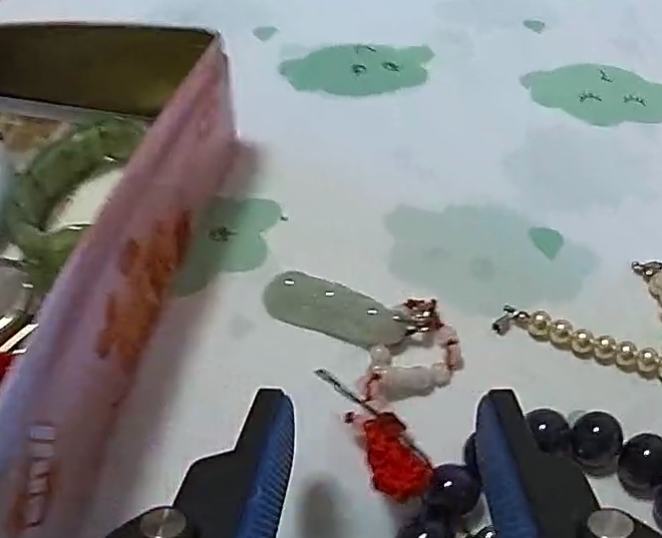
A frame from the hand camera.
Give me the depth of the open pink tin at pixel column 114, row 320. [cm] 14.6 centimetres
Give me the depth of the round table at pixel column 576, row 39. [cm] 27.0 centimetres
Give me the depth of pixel column 411, row 448. [cm] 14.0 centimetres
Give me the depth of pixel column 109, row 306. [cm] 14.2 centimetres
Give me the depth of pixel column 314, row 359. [cm] 16.4 centimetres
Give me the depth of pixel column 70, row 263. [cm] 12.5 centimetres
What distance is there between the round table at pixel column 576, row 39 and the open pink tin at pixel column 114, row 320 (cm)? 24.6 centimetres
Which is further off, pixel column 398, row 6 or pixel column 29, row 509? Pixel column 398, row 6
